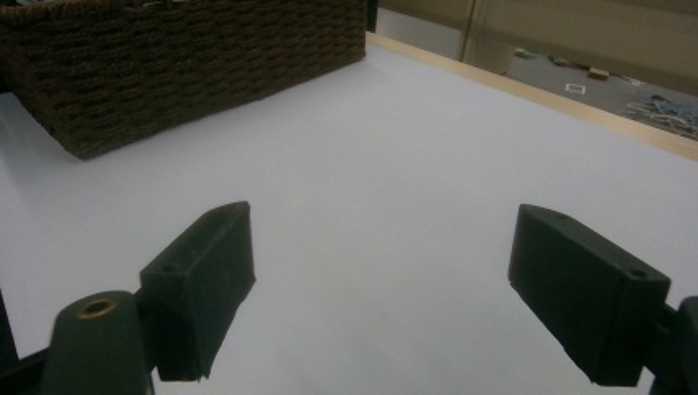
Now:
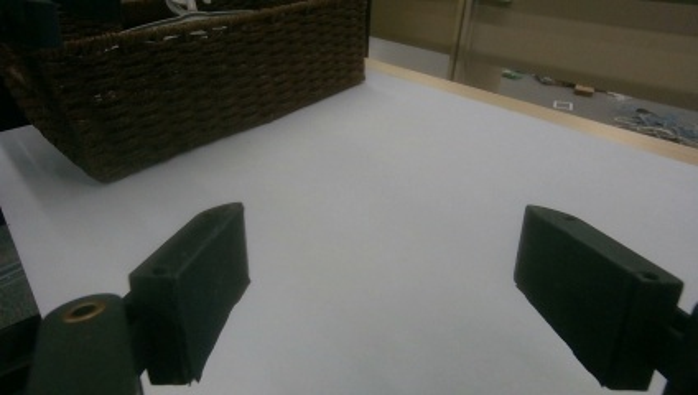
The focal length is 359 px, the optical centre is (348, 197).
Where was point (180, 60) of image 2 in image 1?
[162, 29]
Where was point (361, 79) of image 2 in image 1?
[361, 56]
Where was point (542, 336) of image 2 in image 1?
[527, 346]
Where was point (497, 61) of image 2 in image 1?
[510, 40]
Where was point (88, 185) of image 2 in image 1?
[65, 160]
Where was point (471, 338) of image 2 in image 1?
[452, 345]
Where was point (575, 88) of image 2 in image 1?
[589, 70]
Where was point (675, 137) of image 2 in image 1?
[689, 127]
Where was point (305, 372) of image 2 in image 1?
[273, 375]
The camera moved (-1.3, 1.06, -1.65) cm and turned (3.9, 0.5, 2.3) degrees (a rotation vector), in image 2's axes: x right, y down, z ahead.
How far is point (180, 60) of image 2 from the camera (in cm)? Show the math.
Match in image 1: (162, 29)
Lens distortion: small
With the camera's turn undone = (162, 29) rotated by (-3.9, -0.5, -2.3) degrees = (157, 65)
Shift in x = 157 - 180 = -23 px
Pixels from centre = 157 - 348 = -191 px
Depth = (focal length * move right - pixels from centre * move ahead) / shift = (359 * (-1.3) - (-191) * (-1.65)) / (-23) = (-466.7 - 315.15) / (-23) = -781.85 / (-23) = 34.0 cm
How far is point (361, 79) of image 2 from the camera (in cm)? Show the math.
Match in image 1: (361, 56)
Lens distortion: small
With the camera's turn undone = (361, 56) rotated by (-3.9, -0.5, -2.3) degrees = (353, 83)
Shift in x = 353 - 361 = -8 px, too small to triangulate
Depth ~ 53.5 cm
